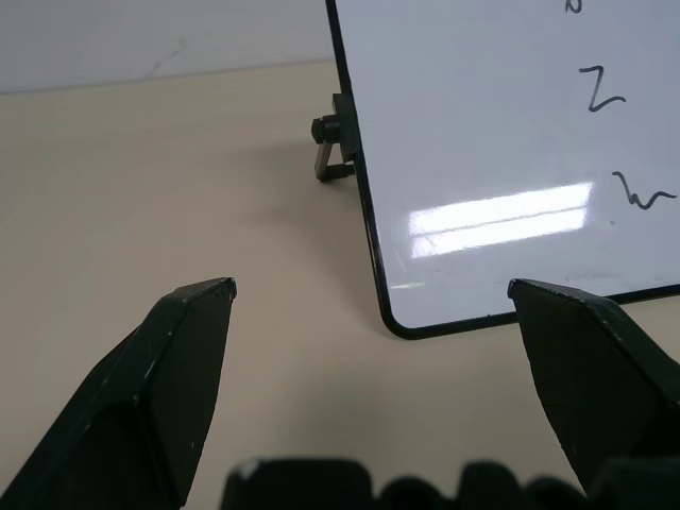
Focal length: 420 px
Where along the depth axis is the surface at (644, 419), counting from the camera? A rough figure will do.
61 mm.
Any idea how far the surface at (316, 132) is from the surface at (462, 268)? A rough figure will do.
104 mm.
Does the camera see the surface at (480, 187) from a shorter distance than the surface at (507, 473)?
No.
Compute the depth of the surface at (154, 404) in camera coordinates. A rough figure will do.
61 mm.
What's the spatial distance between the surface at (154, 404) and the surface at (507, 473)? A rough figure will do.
50 mm.
